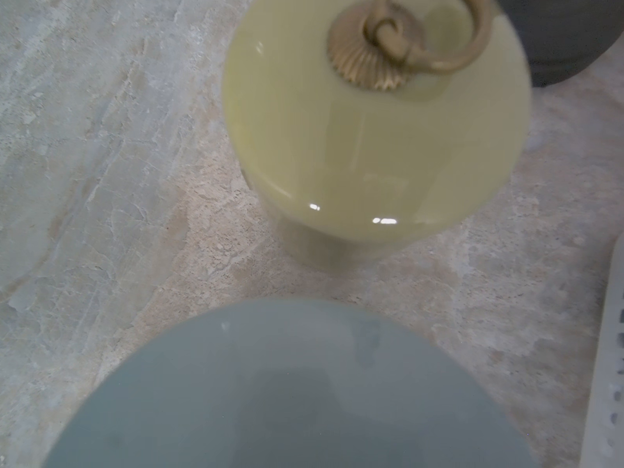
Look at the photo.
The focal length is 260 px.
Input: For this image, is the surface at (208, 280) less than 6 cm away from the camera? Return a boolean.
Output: false
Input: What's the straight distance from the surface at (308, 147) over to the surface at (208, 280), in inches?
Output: 4.2 in
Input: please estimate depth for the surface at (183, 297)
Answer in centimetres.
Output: 14.0 cm
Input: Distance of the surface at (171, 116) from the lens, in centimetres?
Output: 16.0 cm
